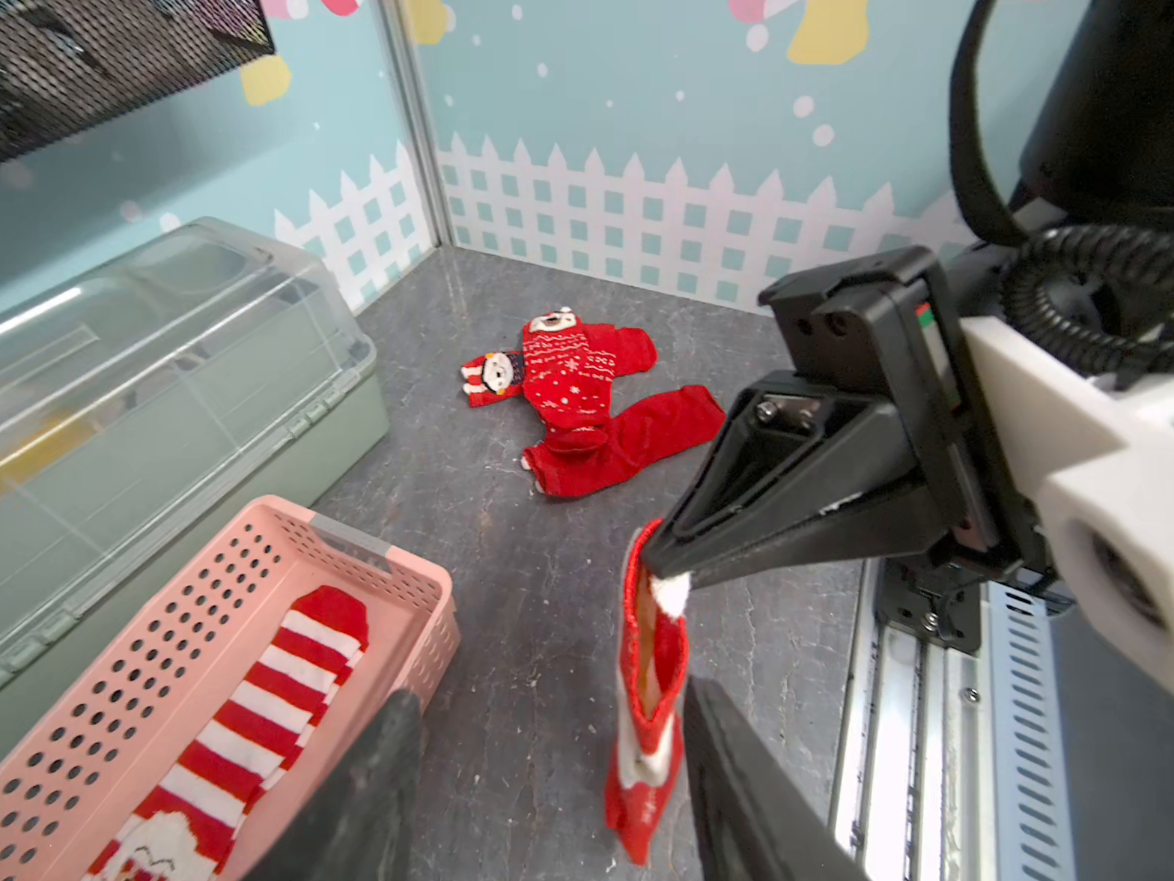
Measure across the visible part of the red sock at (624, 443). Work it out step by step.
True span ≈ 22.0 cm
Edge pixels: (537, 478), (719, 406)
Span in the image = √((719 − 537)² + (478 − 406)²) = 196 px
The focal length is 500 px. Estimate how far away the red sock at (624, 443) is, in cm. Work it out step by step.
Distance = focal length × true span ÷ span in the image = 500 × 22.0 ÷ 196 = 56.1 cm
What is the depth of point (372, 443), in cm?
56.6
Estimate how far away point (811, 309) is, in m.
0.16
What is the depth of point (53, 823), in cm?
34.3
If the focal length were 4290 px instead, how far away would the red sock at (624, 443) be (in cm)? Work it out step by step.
Distance = focal length × true span ÷ span in the image = 4290 × 22.0 ÷ 196 = 481.5 cm
